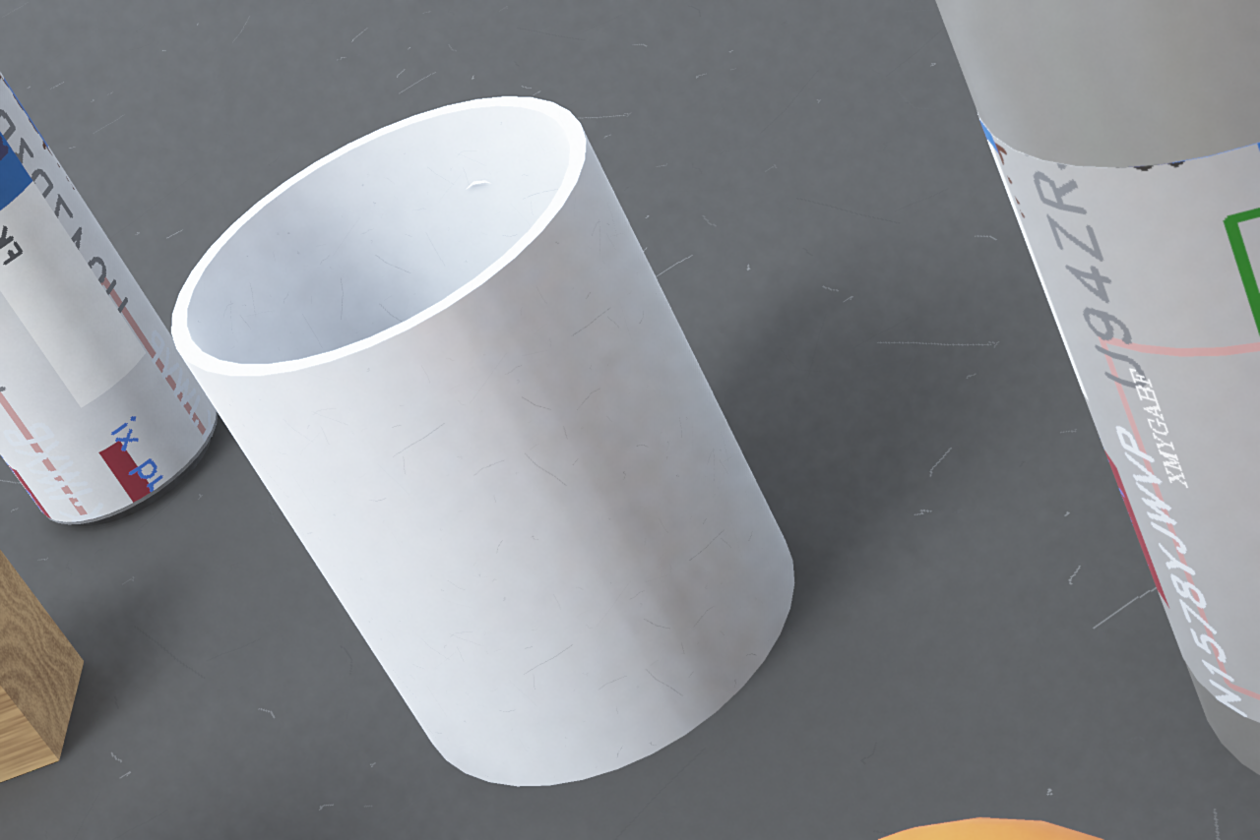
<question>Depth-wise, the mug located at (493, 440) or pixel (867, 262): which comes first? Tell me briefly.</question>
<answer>Should be the mug located at (493, 440).</answer>
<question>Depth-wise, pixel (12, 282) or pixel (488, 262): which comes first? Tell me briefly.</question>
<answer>Should be pixel (488, 262).</answer>
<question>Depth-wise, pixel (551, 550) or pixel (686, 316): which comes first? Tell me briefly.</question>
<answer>Should be pixel (551, 550).</answer>
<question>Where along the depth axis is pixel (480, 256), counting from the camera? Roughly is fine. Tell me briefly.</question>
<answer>45 cm from the camera.</answer>
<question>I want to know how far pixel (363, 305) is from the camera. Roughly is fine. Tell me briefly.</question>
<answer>Depth: 45 cm.</answer>
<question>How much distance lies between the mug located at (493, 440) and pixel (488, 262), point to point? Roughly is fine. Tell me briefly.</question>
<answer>Just about 8 cm.</answer>
